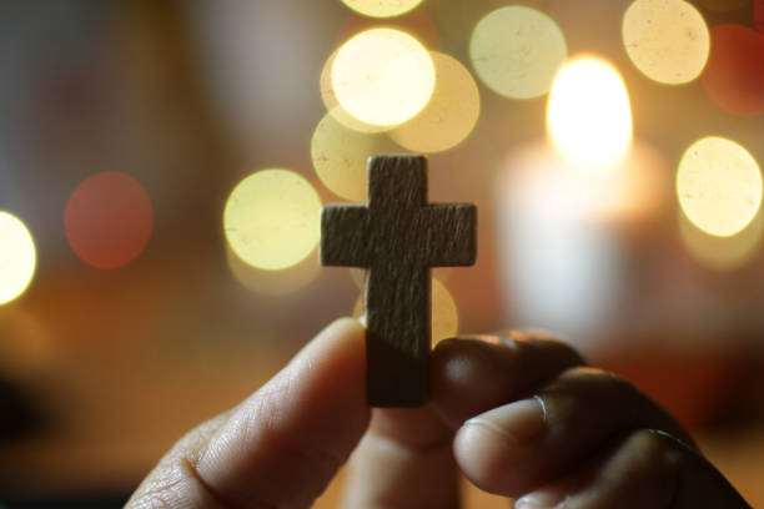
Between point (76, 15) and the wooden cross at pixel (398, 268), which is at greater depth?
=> Point (76, 15) is the farther one.
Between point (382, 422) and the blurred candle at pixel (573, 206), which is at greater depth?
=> The blurred candle at pixel (573, 206) is the farther one.
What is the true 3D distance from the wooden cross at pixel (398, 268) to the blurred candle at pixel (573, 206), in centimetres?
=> 17 centimetres or so.
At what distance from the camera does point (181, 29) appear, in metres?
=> 0.25 metres, roughly.
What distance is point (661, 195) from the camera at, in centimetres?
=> I'd say 25 centimetres.
